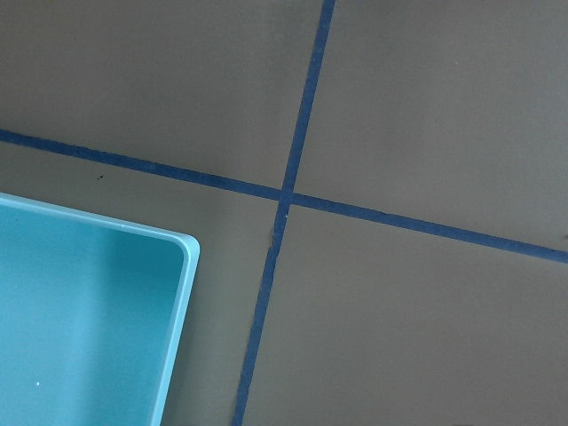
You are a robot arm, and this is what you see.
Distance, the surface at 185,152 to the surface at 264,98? 8.4 cm or so.
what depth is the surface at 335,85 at I'd estimate 36.5 cm.
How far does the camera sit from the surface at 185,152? Approximately 36.0 cm.
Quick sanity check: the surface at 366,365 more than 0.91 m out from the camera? no
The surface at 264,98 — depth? That's 36.2 cm.
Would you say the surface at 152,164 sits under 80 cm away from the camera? yes
